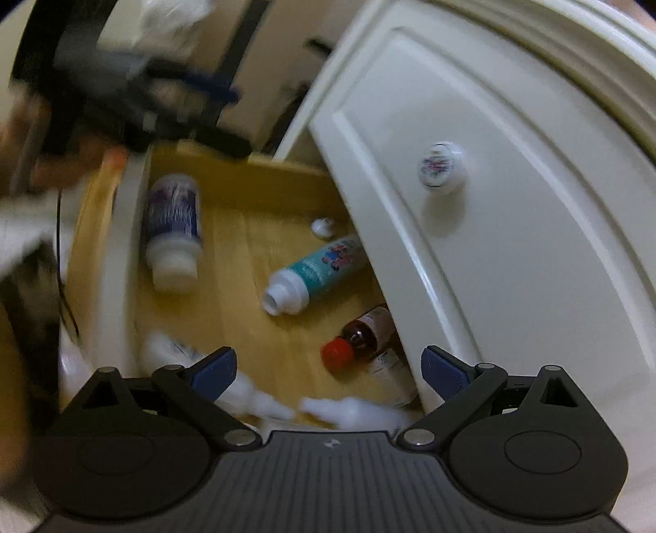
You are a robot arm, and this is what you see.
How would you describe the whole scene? A wooden drawer stands open with several bottles lying inside, next to a white panelled door with a round knob. The dark jaws of a gripper fill the bottom of the view, and a hand and some black equipment appear blurred at the upper left.
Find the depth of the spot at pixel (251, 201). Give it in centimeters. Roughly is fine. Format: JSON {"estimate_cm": 35}
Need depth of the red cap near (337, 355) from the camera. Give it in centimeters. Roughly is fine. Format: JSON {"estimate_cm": 29}
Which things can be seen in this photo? Bottles, an open drawer, a white cabinet door, a gripper
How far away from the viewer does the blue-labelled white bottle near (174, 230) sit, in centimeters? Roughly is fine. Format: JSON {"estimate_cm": 24}
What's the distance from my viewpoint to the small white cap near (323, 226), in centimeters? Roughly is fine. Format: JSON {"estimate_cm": 40}
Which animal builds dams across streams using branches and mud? The beaver
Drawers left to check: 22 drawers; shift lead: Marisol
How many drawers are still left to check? There are 22 drawers left to check.
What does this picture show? It shows a black gripper facing an open wooden drawer with several bottles in it, beside a white cabinet door.
